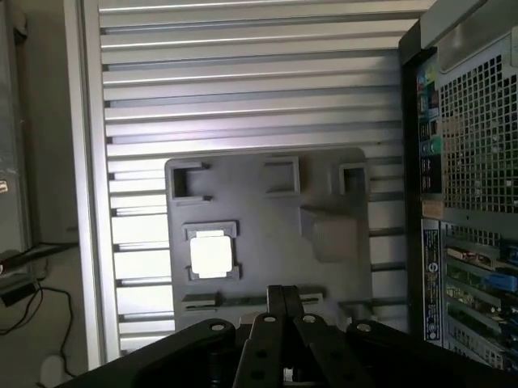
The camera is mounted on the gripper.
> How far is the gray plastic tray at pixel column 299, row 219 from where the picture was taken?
Approximately 34.3 centimetres
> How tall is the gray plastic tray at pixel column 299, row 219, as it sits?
Approximately 14.5 centimetres
